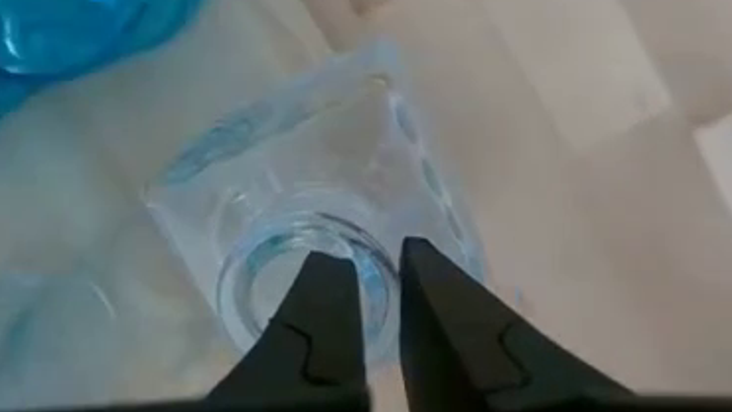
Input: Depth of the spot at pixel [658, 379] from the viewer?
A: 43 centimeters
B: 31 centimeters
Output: B
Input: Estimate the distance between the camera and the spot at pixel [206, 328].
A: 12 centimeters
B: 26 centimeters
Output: B
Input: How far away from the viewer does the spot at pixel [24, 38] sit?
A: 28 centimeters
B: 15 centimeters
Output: B
